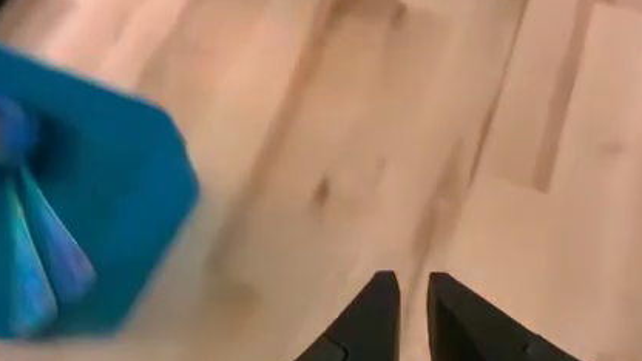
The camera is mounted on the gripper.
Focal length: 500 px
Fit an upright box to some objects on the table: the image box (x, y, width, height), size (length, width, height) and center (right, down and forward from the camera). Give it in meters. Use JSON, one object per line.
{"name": "teal utensil", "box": [8, 177, 51, 161], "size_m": [0.100, 0.020, 0.071], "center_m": [-0.141, 0.040, 0.269]}
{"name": "teal utensil", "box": [19, 165, 78, 139], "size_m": [0.104, 0.019, 0.072], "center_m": [-0.131, 0.028, 0.272]}

